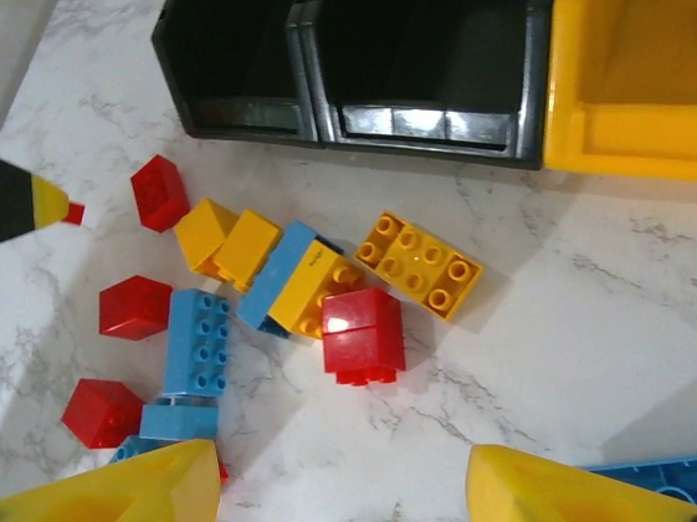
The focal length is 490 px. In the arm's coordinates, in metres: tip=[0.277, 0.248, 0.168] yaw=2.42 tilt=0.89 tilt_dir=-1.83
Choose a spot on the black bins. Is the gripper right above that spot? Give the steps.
Black bins: pixel (428, 122)
Where the gripper would land: (506, 459)
Gap right in the picture ≈ -0.013 m
Gap up in the picture ≈ 0.155 m
Picture right, in the arm's axes = (cos(yaw), sin(yaw)) = (cos(2.42), sin(2.42)) = (-0.751, 0.661)
Picture up, in the arm's axes = (-sin(yaw), cos(yaw)) = (-0.661, -0.751)
Move = gap right * picture right + gap up * picture up = -0.013 * (-0.751, 0.661) + 0.155 * (-0.661, -0.751) = (-0.093, -0.125) m
Goal = tip + move = (0.277, 0.248) + (-0.093, -0.125) = (0.184, 0.123) m
Length of the move = sqrt((-0.093)^2 + (-0.125)^2) = 0.156 m
Lined up (within 0.02 m)? 0.156 >= 0.02, so no
